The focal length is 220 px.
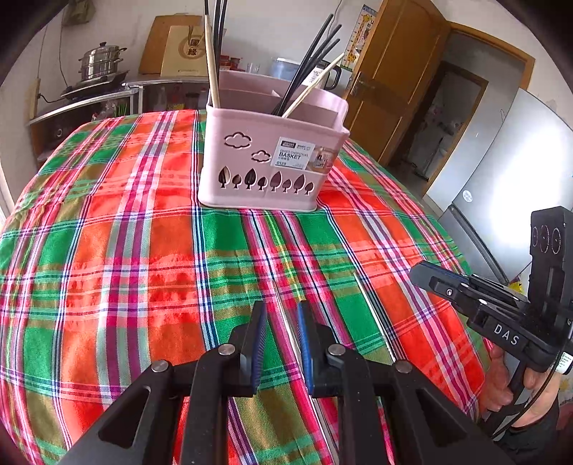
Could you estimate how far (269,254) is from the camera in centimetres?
20.7

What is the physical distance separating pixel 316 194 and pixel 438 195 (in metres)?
2.879

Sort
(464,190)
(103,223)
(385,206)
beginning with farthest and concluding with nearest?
(464,190) > (385,206) > (103,223)

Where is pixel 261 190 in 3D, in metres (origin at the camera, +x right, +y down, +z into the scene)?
(-0.024, -0.066, 0.236)

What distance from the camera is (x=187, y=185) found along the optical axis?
23.6 centimetres

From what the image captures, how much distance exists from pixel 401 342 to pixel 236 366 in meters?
0.179

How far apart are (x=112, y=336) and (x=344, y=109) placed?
308mm

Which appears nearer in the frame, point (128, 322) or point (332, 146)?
point (128, 322)

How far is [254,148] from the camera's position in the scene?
0.631 feet

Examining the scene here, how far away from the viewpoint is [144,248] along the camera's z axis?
0.168 metres

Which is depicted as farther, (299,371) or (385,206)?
(385,206)

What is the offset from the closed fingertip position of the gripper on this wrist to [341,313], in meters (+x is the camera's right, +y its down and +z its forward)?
(0.052, 0.021, 0.056)

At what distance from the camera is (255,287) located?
18.0 cm

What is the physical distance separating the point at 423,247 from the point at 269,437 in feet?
1.062

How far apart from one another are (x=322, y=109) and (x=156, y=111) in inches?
51.60

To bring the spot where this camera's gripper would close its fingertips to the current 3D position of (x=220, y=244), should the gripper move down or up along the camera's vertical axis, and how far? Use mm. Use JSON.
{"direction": "up", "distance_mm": 40}

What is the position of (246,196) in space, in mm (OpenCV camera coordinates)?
(-41, -60, 237)

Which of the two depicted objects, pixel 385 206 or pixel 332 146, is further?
pixel 385 206

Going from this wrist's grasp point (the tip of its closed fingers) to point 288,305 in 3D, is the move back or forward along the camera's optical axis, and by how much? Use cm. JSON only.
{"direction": "forward", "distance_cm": 4.7}

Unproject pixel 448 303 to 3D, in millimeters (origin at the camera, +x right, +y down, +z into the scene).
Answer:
(226, 74, 235)

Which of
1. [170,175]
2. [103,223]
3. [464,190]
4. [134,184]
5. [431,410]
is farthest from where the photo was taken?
[464,190]

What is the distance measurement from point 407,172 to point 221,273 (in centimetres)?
366.2

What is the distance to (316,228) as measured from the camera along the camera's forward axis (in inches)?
9.87

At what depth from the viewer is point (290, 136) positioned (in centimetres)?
18.9

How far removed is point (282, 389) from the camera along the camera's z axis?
0.132m

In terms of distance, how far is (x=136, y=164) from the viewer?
0.784 ft

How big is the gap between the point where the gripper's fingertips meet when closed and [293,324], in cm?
4.5
